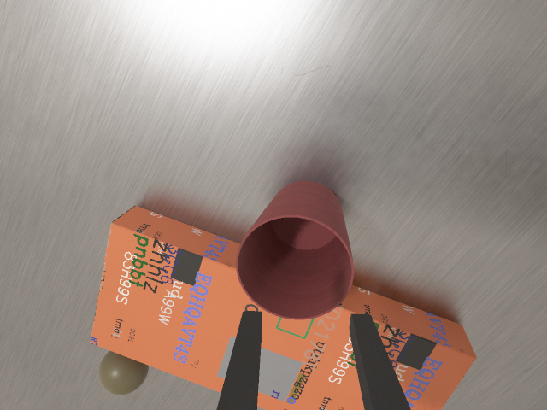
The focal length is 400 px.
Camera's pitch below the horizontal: 68°
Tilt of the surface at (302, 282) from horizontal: 86°
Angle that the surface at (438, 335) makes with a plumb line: 0°
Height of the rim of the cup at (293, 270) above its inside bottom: 6.7 centimetres
